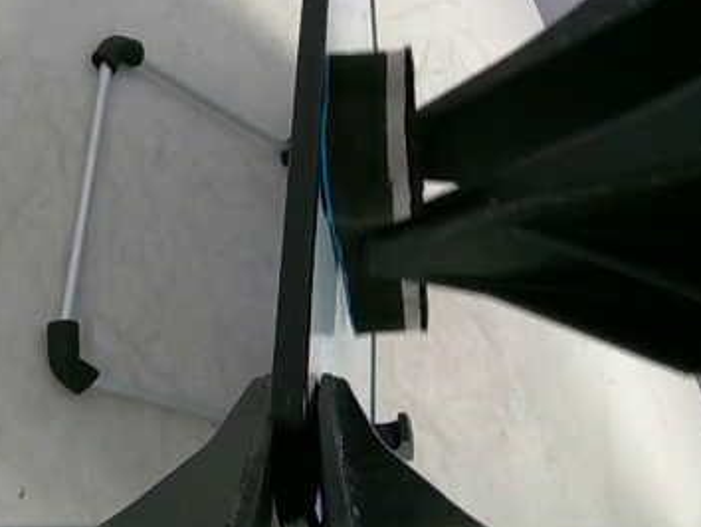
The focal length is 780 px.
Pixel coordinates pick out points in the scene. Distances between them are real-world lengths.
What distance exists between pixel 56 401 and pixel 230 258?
11.1 centimetres

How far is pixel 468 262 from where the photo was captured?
16.5cm

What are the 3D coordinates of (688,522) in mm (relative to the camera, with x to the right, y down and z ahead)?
(279, 214, 644)

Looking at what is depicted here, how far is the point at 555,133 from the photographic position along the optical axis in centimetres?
17.4

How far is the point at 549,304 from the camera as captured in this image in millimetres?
170

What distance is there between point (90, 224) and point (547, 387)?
348 millimetres

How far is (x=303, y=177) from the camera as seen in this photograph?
14.4 cm

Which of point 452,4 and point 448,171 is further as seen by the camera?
point 452,4

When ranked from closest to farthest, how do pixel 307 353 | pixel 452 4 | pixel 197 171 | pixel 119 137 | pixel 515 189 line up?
1. pixel 307 353
2. pixel 515 189
3. pixel 119 137
4. pixel 197 171
5. pixel 452 4

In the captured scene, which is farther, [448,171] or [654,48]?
[448,171]

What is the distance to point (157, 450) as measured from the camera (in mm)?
273

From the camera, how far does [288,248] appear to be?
13.5 centimetres

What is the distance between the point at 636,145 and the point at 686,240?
0.023m

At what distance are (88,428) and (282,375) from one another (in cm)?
15.8

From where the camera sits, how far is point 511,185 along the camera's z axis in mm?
153

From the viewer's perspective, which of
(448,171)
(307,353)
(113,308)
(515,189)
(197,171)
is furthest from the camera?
(197,171)

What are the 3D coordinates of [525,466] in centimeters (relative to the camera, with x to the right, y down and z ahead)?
(10.6, 12.3, 47.1)

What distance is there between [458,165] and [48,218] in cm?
16.2

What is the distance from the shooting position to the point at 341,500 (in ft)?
0.282

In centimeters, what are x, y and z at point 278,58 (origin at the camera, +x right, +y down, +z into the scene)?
(-3.9, -11.0, 42.4)

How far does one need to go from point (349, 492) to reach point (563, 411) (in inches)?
18.74

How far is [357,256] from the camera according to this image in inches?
6.71

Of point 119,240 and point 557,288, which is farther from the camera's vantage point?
point 119,240
